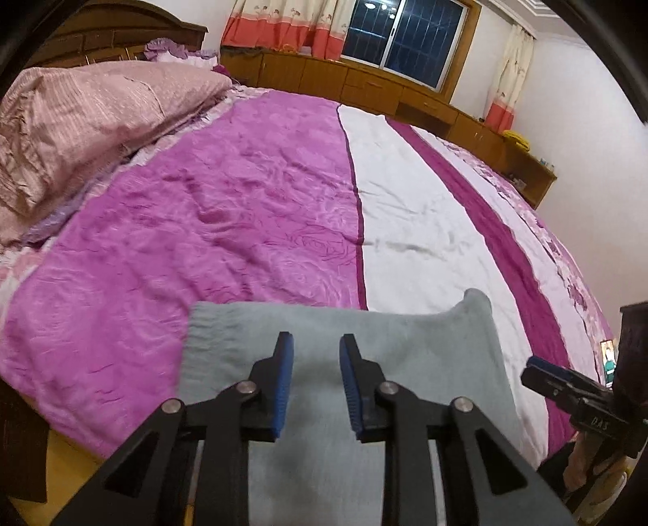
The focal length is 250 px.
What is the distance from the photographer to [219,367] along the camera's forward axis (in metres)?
0.13

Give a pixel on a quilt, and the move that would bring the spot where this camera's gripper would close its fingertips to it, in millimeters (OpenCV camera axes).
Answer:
(243, 211), offset (-82, -111, 146)

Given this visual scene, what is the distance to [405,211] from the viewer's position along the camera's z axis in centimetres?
41.4

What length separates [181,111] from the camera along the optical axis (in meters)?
0.46

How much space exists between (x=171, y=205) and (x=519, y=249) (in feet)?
2.35

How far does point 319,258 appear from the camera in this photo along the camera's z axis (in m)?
0.28

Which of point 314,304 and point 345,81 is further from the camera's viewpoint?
point 345,81

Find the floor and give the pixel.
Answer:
(61, 465)

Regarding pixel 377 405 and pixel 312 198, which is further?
pixel 312 198

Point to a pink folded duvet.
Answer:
(81, 121)

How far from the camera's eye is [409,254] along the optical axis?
1.056 ft

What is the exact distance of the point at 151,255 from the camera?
21.8 centimetres

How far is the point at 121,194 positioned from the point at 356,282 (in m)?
0.33

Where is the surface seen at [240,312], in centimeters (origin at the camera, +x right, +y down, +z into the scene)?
(-4.9, 2.5, 16.1)

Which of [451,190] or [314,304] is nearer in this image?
[314,304]

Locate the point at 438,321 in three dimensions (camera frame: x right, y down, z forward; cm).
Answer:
(12.1, 4.5, 21.4)

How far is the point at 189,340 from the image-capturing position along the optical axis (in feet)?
0.46

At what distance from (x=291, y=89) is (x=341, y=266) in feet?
7.29

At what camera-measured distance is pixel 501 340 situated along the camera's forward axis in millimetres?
251

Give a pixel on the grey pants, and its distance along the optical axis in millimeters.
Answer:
[316,378], 160 millimeters

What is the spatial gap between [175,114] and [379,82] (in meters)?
2.03
